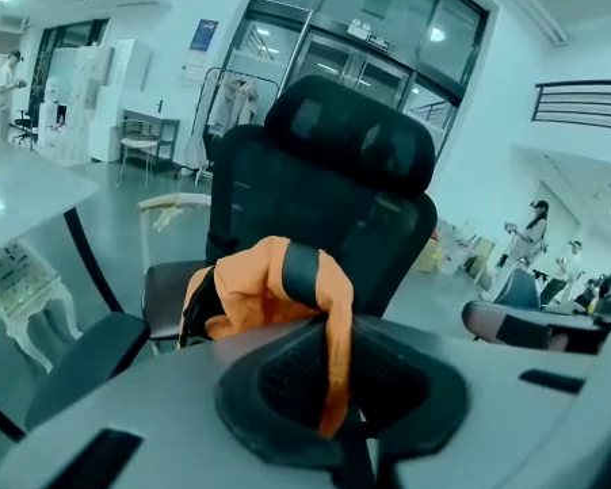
The distance between the lens and point <440, 165> is 2.55 meters.
The real-world distance between point <336, 33> and point <312, 141> is approximately 3.03 meters.
The distance from the camera to point <336, 33> is 1.87 meters.
Of point <455, 237> and point <321, 207>, the camera is closer to point <321, 207>.
Relative to the camera, point <312, 141> sits at a depth of 0.36 meters.
